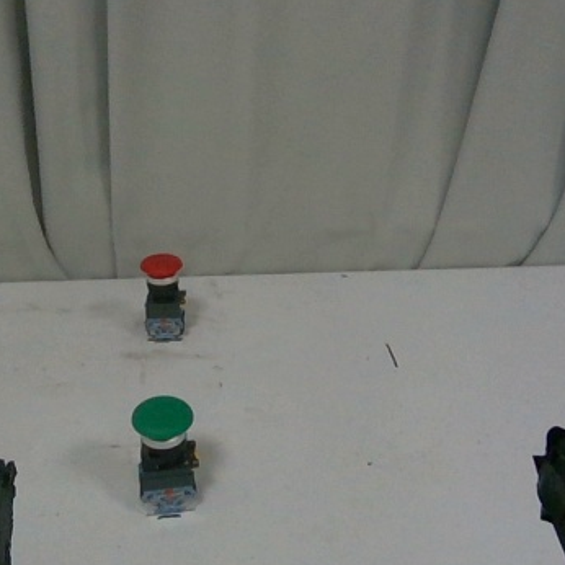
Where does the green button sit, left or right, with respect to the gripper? left
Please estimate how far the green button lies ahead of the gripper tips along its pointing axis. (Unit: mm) around 233 millimeters
